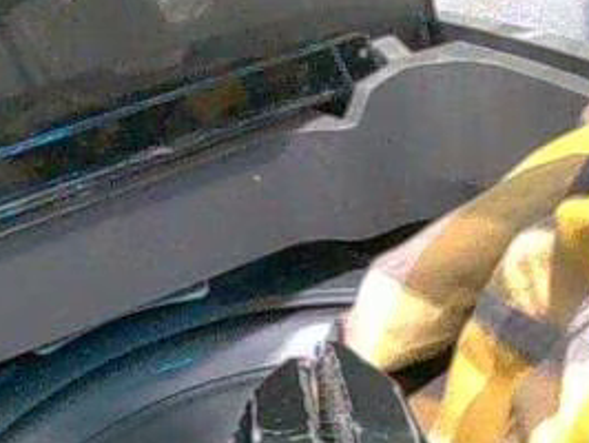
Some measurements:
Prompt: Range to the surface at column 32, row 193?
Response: roughly 42.8 cm

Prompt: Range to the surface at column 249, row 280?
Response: roughly 52.8 cm

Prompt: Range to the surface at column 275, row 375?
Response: roughly 10.0 cm

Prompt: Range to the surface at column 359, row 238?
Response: roughly 50.6 cm

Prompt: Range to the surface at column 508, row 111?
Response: roughly 48.8 cm

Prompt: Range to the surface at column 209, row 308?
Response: roughly 52.4 cm

